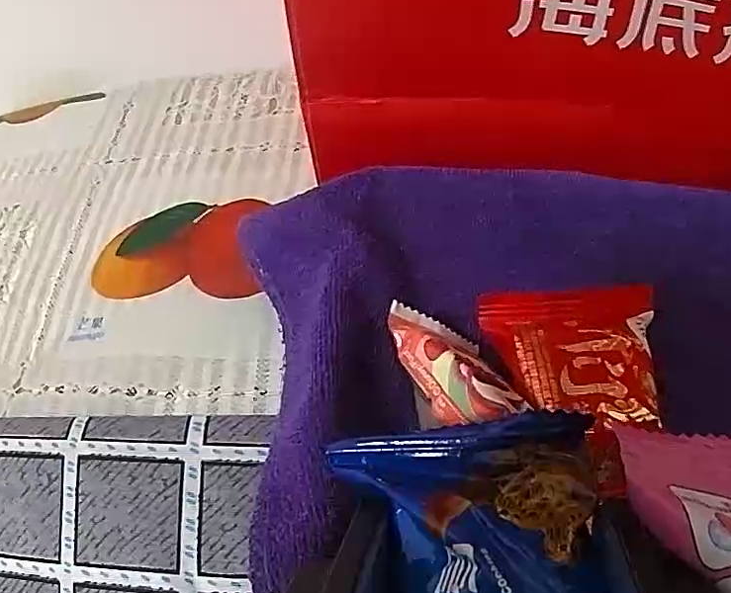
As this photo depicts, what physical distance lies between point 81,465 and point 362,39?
157mm

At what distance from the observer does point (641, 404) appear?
0.148 m

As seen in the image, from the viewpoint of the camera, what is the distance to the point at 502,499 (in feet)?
0.335

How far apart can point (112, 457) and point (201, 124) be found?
16.4cm

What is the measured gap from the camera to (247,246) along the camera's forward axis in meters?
0.190

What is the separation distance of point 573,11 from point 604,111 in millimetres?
41

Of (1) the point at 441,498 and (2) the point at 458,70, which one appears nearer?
(1) the point at 441,498

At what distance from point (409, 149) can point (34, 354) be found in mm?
158

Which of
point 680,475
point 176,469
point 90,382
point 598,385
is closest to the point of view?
point 680,475

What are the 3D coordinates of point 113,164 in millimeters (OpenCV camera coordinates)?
(-121, -63, 266)

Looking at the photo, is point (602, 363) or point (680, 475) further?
point (602, 363)

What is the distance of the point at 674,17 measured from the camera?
0.498ft

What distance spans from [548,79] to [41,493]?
209mm

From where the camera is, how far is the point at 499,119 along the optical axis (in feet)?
0.639

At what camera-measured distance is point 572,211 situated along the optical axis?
0.184 meters

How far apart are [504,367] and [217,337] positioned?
9.9 cm

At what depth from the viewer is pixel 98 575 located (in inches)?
6.14

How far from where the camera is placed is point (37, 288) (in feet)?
0.742

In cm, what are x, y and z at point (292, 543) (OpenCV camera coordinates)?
(-1.8, 5.3, 12.4)

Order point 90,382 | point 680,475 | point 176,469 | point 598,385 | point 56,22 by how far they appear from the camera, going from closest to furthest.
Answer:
point 680,475
point 598,385
point 176,469
point 90,382
point 56,22

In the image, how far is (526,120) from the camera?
0.636 ft

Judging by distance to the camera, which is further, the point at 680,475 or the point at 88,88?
the point at 88,88

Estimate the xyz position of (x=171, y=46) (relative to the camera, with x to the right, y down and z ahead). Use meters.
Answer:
(-0.105, -0.130, 0.288)
